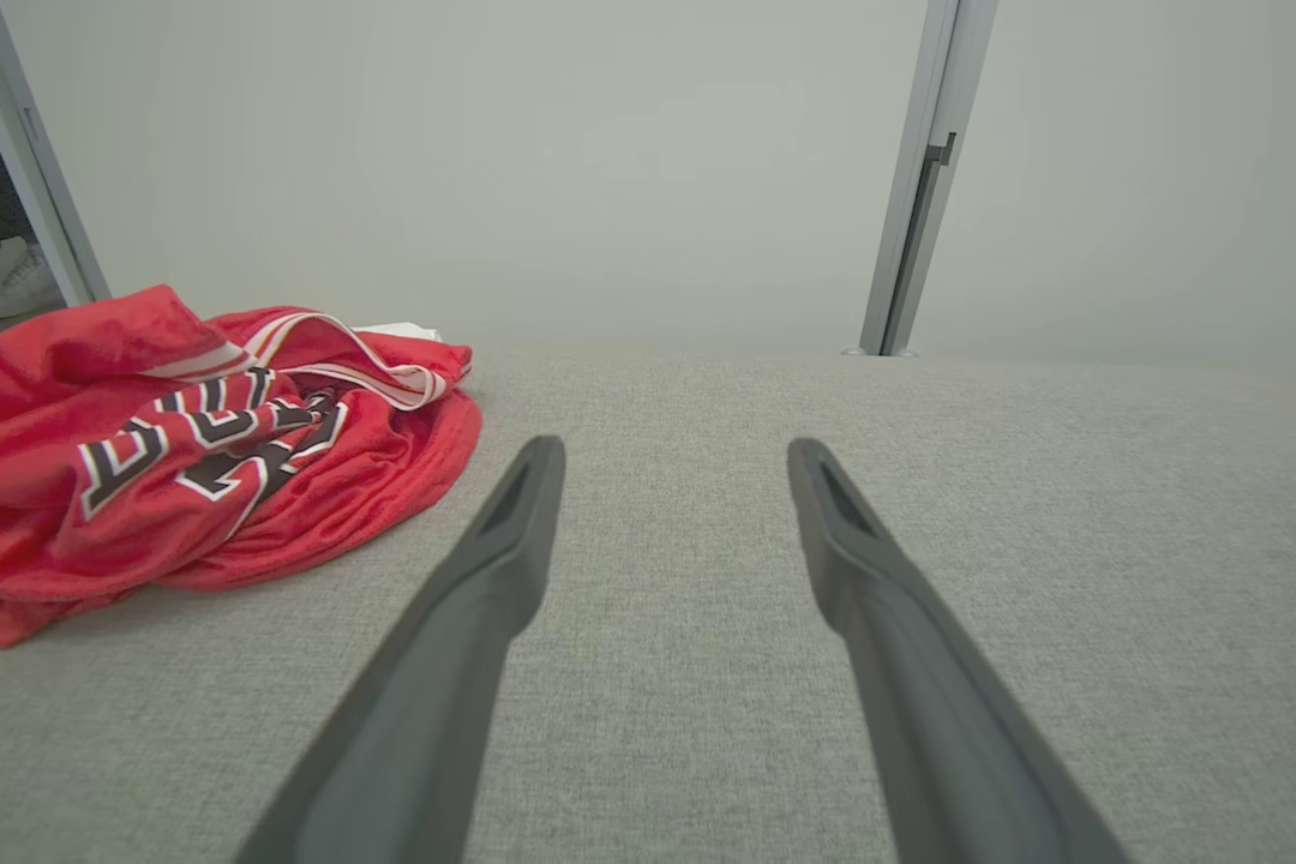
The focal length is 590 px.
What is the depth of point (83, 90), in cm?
60.0
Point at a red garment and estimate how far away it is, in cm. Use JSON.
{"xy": [181, 451], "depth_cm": 21.0}
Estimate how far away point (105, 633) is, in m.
0.217
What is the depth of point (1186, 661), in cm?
21.6
